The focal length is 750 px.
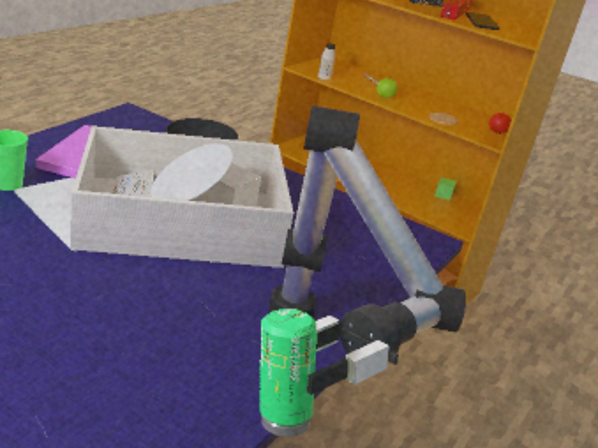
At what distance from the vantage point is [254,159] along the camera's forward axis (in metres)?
1.627

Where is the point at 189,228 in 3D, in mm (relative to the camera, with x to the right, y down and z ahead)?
(-201, 8, 1361)

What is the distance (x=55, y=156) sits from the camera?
1619mm

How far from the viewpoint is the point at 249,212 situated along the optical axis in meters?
1.359

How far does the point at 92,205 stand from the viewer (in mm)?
1313

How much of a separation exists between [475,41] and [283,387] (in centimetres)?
188.6

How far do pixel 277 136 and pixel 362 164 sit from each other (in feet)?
5.845

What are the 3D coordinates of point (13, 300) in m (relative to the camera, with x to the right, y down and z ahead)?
(-0.473, 0.127, 1.199)

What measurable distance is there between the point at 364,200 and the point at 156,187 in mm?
585

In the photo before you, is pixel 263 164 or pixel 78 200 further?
pixel 263 164

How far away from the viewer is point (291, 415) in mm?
860

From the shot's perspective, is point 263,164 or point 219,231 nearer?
point 219,231

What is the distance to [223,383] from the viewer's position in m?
1.124

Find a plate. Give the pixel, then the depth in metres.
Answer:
[193, 173], 1.486 metres

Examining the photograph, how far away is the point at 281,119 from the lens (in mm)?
2744

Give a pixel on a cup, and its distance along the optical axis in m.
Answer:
(7, 157), 1.452 m

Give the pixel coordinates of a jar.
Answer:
(286, 371)

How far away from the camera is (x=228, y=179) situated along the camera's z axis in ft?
4.915

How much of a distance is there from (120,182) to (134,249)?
211mm
